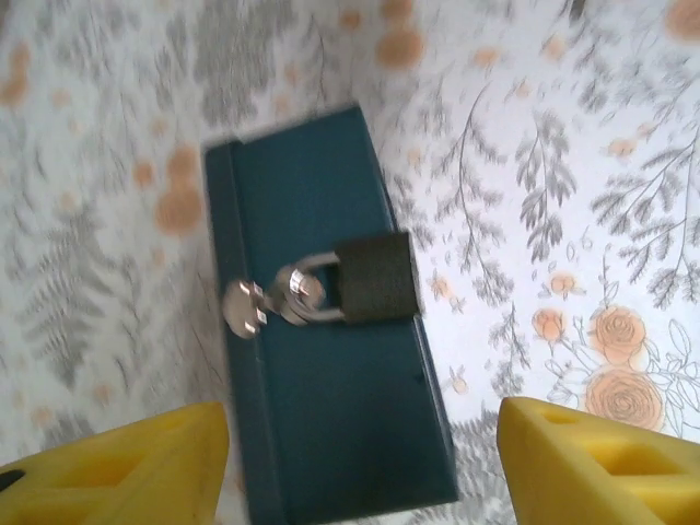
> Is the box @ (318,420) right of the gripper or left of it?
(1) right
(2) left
(2)
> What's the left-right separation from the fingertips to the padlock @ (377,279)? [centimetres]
Right by 0.6 centimeters
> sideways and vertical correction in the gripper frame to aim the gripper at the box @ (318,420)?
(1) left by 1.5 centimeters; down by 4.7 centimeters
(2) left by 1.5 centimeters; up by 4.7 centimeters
(1)
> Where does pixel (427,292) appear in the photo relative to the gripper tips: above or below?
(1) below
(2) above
(2)
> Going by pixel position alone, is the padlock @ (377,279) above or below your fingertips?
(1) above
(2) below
(1)
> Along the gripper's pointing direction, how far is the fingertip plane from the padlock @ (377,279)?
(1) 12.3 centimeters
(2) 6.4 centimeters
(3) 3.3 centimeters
(2)
